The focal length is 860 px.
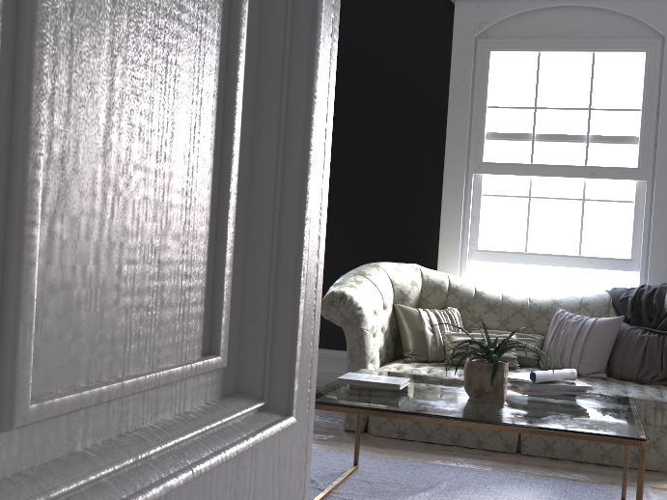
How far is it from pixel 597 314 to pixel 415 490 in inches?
97.0

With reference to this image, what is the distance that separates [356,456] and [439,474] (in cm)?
47

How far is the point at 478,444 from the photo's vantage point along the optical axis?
5.41 metres

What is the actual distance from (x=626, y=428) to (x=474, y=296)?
9.92 feet

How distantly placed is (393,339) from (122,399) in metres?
5.62

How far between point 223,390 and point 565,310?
573 cm

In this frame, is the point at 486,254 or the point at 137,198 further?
the point at 486,254

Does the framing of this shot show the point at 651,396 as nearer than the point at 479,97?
Yes

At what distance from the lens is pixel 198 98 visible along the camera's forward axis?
760mm

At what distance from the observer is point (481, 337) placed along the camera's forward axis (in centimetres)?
603

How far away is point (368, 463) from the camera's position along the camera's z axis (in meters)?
4.86

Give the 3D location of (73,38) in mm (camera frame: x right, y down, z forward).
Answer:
(-173, -141, 580)

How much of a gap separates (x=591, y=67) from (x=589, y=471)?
3.35 meters

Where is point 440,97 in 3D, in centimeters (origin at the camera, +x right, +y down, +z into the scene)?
(91, -128, 722)

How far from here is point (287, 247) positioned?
0.91m

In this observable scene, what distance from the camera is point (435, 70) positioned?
724 centimetres

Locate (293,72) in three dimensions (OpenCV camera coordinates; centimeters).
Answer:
(-4, -19, 90)

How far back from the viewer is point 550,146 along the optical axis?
687cm

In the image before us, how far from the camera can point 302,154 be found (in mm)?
912

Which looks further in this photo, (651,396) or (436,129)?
(436,129)

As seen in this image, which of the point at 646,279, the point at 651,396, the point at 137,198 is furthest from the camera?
the point at 646,279

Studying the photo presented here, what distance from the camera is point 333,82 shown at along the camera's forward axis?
39.6 inches

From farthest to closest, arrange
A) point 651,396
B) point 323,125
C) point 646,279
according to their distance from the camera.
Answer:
point 646,279 > point 651,396 > point 323,125
